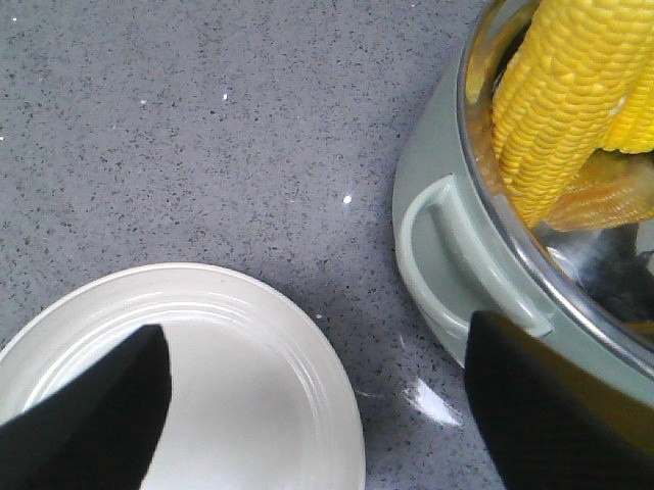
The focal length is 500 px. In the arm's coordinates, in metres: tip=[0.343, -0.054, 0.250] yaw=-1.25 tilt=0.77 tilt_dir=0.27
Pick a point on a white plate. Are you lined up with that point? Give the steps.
White plate: pixel (264, 413)
Spot straight below the gripper: (291, 395)
Gap right in the picture ≈ -0.015 m
Gap up in the picture ≈ -0.009 m
Picture right, in the arm's axes = (cos(yaw), sin(yaw)) = (cos(-1.25), sin(-1.25)) = (0.315, -0.949)
Picture up, in the arm's axes = (-sin(yaw), cos(yaw)) = (0.949, 0.315)
Move = gap right × picture right + gap up × picture up = -0.015 × (0.315, -0.949) + (-0.009) × (0.949, 0.315) = (-0.013, 0.011) m
Target = tip + move = (0.343, -0.054) + (-0.013, 0.011) = (0.330, -0.043) m
Distance to move = √((-0.013)² + 0.011²) = 0.017 m
Lined up (within 0.02 m)? 0.017 < 0.02, so yes
